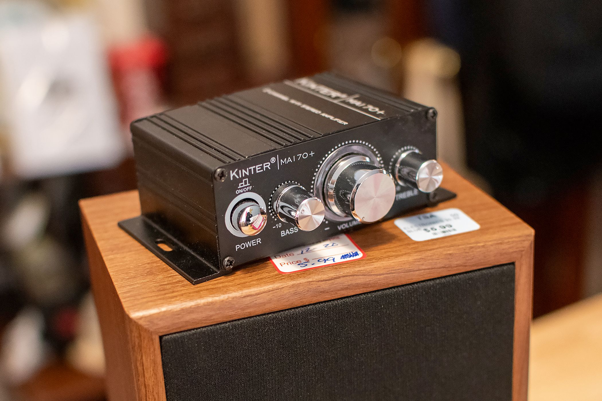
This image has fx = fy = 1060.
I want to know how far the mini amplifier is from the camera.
About 46.0 centimeters
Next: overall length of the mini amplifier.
About 14.8 centimeters
